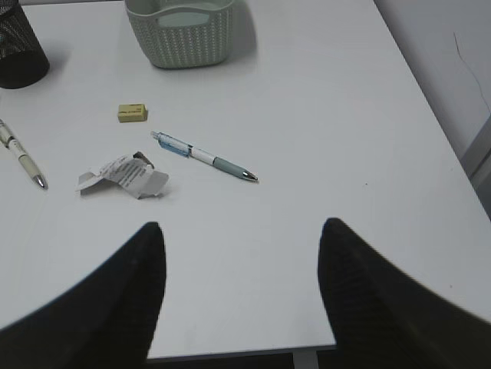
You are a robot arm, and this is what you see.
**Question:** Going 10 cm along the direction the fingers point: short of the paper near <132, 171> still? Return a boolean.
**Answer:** True

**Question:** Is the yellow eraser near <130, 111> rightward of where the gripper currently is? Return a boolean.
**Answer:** False

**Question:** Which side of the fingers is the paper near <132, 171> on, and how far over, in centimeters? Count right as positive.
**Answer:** -11.0

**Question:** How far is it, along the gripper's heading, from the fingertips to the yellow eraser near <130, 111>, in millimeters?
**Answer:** 371

